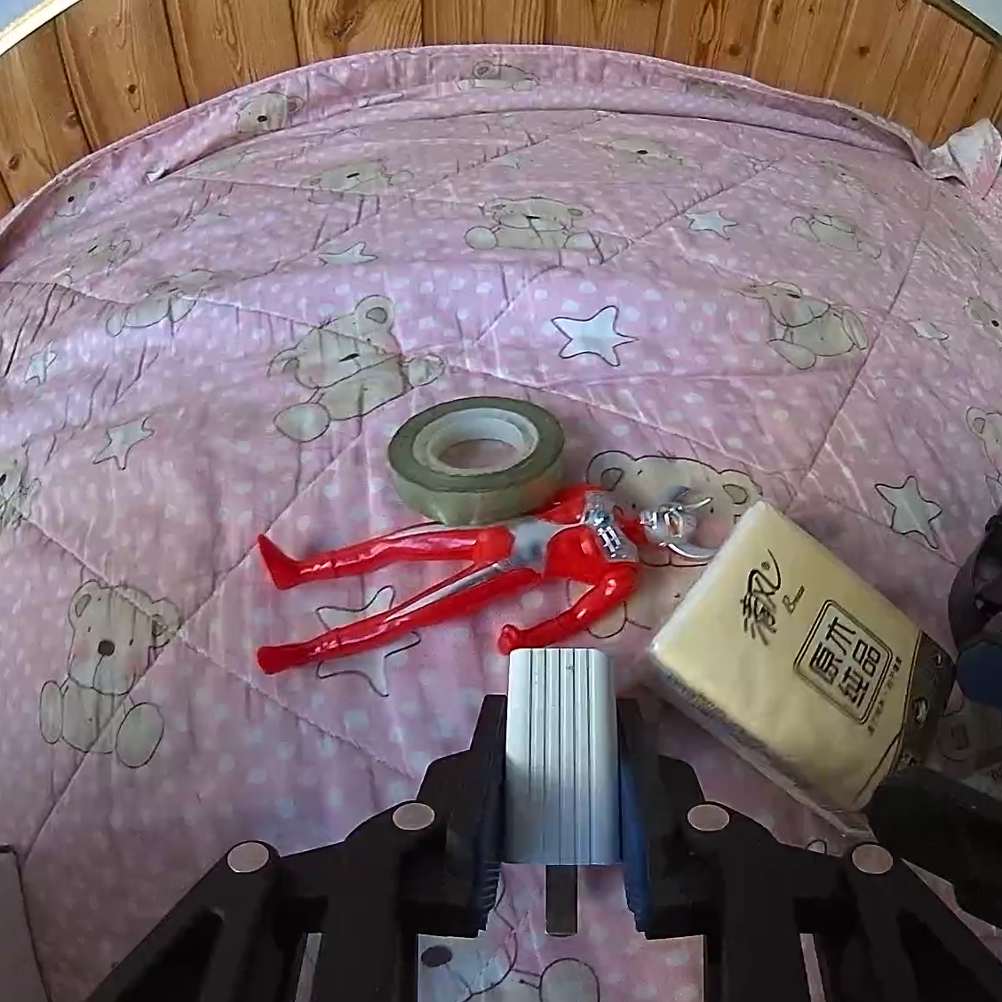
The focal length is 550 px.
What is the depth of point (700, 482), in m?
0.158
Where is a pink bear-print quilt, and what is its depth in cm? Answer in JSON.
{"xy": [748, 292], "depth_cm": 20.2}
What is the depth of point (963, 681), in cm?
11.7
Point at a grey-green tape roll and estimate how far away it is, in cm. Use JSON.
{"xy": [457, 497], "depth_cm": 13.7}
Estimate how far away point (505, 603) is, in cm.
13.8
